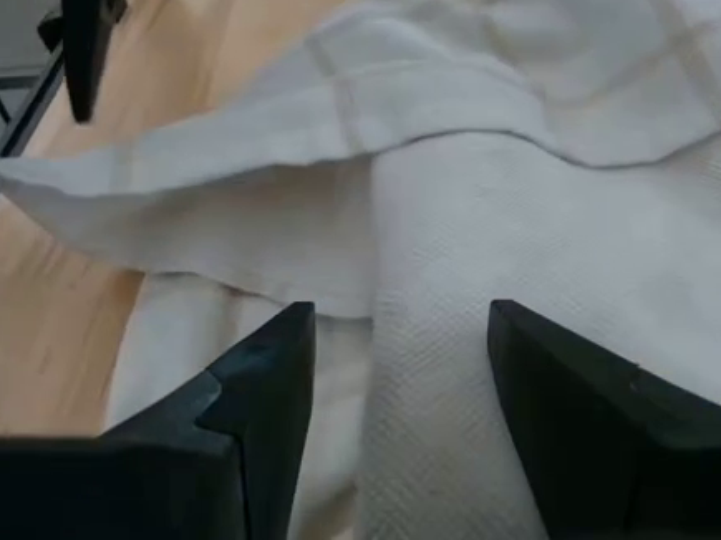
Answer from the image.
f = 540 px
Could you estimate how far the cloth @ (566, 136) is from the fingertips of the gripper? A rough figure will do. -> 107 mm.
